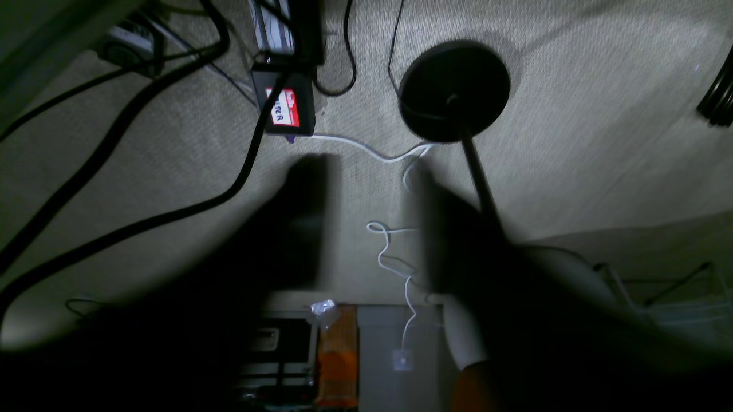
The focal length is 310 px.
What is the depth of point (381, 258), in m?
1.181
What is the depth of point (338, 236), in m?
1.052
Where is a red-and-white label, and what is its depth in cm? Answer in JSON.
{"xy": [286, 118], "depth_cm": 58.1}
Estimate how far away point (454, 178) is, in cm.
84.0
